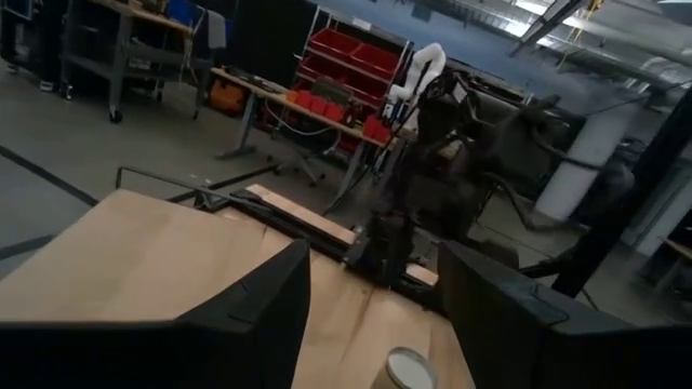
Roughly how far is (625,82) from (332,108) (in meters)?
4.36

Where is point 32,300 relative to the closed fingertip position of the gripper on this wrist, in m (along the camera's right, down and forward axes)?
(-0.250, 0.059, 0.154)

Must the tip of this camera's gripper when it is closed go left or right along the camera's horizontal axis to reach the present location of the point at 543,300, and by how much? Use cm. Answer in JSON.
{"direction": "right", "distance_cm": 2.8}

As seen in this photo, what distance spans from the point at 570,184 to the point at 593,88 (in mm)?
1418

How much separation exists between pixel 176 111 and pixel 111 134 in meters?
1.40

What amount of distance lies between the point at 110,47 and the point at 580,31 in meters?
5.53

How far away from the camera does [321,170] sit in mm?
4317

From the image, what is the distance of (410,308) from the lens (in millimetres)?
752

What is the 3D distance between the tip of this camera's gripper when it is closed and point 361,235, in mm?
797

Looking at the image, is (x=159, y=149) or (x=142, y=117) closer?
(x=159, y=149)

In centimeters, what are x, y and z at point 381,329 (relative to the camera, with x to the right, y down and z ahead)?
(6.1, 24.5, 65.1)

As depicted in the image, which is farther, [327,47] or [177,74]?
[327,47]

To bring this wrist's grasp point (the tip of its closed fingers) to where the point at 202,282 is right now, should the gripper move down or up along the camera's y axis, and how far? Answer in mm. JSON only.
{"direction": "down", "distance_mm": 69}

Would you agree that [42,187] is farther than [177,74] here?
No

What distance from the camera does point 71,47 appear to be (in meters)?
3.34

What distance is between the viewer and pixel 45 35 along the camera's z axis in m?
3.29

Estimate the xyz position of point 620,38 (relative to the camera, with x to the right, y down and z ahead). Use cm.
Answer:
(307.4, -180.4, 391.6)

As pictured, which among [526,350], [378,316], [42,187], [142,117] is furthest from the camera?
[142,117]

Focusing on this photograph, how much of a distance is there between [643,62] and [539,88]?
3.913 feet

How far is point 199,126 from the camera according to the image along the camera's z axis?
4246mm

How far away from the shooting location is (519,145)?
35.7cm

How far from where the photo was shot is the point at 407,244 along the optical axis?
1.427 ft

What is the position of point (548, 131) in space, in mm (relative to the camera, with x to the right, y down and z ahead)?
(208, -69, 360)

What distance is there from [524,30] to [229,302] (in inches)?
229.96

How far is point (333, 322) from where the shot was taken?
2.014 feet

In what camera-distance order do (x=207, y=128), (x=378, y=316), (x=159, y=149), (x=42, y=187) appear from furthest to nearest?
(x=207, y=128) → (x=159, y=149) → (x=42, y=187) → (x=378, y=316)

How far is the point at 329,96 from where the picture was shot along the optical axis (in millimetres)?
3455
